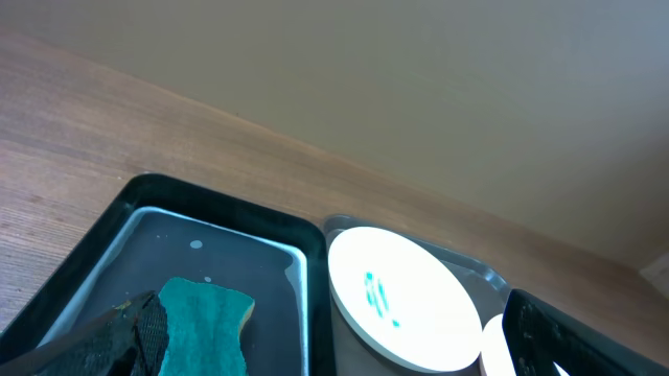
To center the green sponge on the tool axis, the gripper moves 9 cm to the left and 11 cm down.
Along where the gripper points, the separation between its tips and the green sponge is 10 cm.
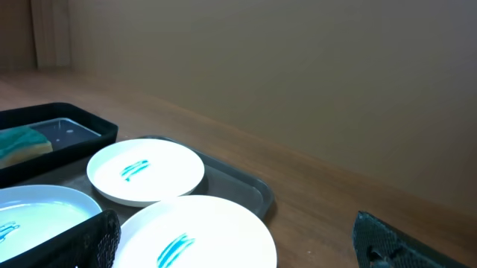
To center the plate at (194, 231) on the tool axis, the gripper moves 6 cm to the left and 18 cm down.
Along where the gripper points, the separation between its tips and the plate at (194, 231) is 16 cm.
